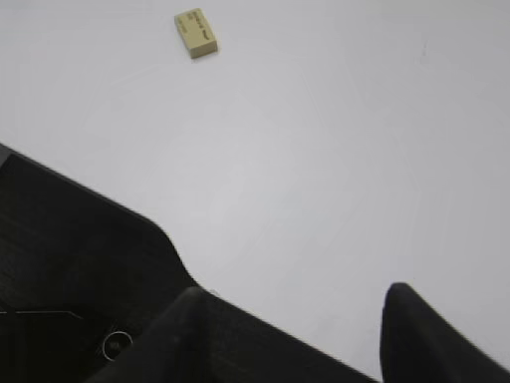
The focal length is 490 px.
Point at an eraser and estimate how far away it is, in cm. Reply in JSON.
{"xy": [194, 29], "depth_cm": 35.6}
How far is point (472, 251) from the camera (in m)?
0.323
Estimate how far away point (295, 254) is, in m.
0.317
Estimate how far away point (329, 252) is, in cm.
31.8
